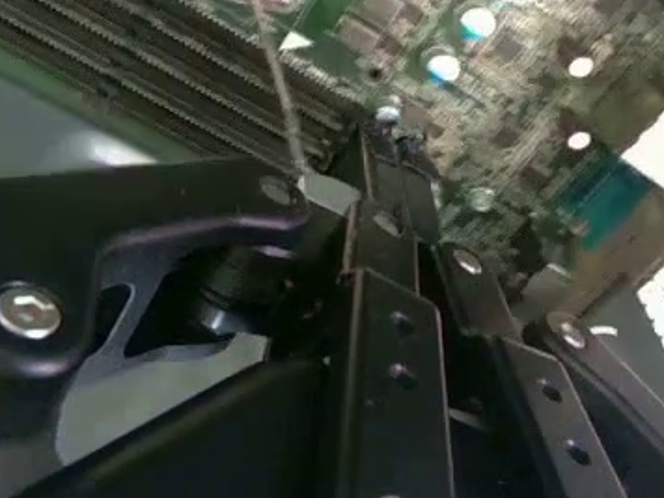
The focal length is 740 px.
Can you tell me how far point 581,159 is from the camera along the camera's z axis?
21.7 centimetres

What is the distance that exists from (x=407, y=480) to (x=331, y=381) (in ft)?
0.056

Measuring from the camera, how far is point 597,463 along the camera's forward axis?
0.084 meters

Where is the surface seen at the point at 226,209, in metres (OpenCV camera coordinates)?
(-0.014, -0.005, 0.100)

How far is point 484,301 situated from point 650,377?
0.291 feet

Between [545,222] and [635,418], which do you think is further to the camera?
[545,222]

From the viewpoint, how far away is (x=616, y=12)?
19.2 centimetres

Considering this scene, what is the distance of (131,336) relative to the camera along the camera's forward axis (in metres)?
0.098

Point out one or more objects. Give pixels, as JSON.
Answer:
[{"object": "thin wire locking lever", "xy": [288, 105]}]

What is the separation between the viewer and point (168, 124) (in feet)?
0.698

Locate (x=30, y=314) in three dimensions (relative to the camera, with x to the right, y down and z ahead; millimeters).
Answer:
(-28, 6, 70)

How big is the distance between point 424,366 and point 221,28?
13.8 cm

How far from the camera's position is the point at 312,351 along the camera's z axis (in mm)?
96

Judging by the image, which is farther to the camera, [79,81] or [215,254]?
[79,81]

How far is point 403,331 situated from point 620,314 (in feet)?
0.421

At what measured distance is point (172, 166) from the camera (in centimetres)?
10.2

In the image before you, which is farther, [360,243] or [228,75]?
[228,75]

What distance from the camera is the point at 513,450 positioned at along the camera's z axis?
8.6 centimetres
